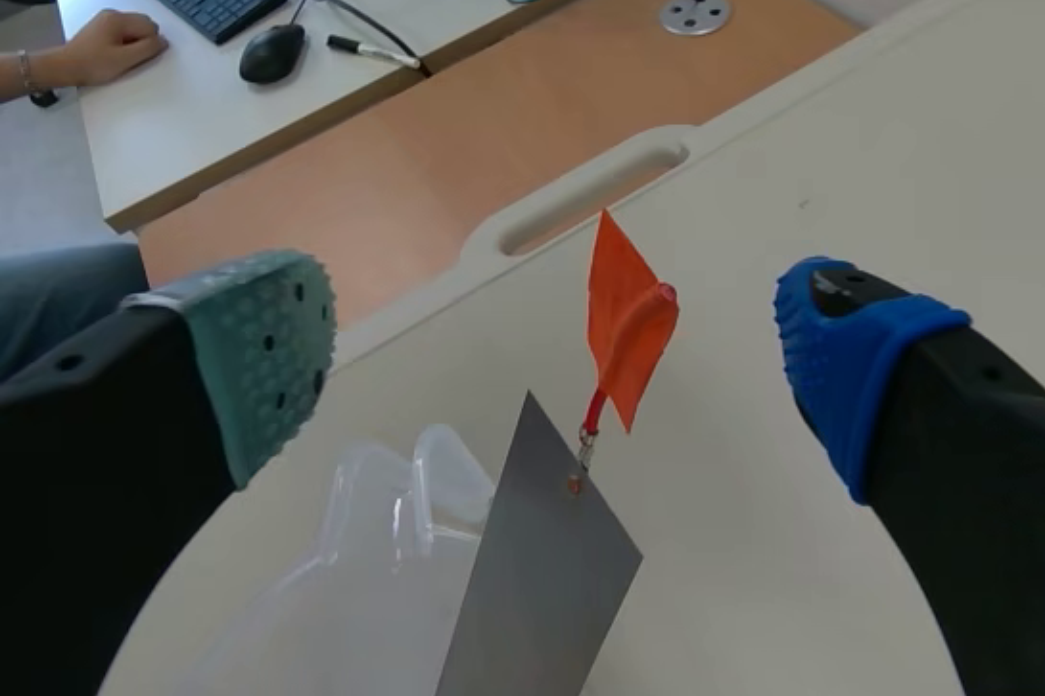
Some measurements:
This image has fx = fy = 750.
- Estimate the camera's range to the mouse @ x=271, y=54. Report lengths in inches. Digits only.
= 32.6
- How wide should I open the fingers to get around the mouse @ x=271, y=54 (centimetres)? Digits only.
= 6.2
